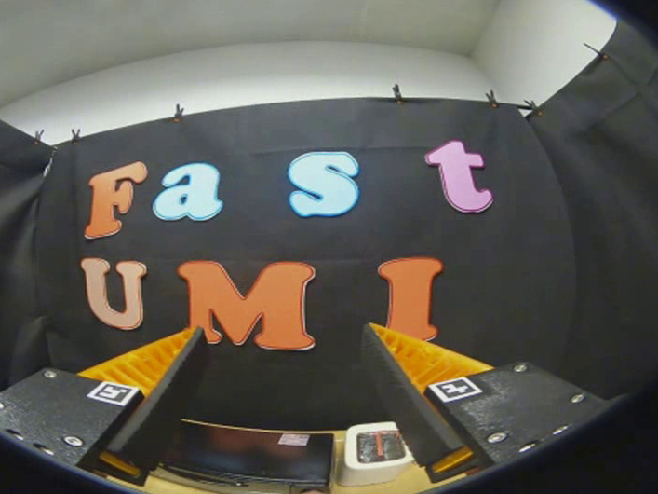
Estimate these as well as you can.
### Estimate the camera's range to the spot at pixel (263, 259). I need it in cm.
Roughly 79 centimeters

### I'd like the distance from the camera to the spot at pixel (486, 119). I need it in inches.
Roughly 34 inches

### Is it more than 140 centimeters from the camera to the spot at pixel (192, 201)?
No

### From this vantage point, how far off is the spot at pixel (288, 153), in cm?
Roughly 84 centimeters

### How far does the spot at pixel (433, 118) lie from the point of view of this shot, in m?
Roughly 0.87 meters

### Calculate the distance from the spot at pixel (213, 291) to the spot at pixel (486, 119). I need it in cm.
Roughly 108 centimeters

